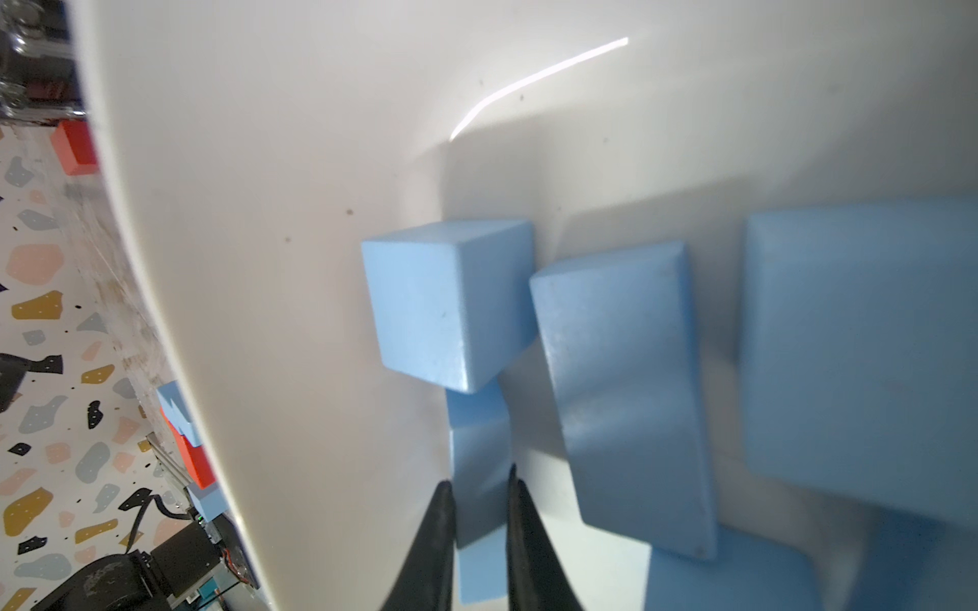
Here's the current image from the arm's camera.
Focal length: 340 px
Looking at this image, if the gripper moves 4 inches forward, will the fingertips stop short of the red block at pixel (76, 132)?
Yes
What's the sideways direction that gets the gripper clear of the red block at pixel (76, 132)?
right
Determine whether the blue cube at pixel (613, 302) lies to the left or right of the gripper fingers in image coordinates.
right
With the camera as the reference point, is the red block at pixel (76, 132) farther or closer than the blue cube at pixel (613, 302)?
farther
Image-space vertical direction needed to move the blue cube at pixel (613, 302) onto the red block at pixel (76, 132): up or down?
up
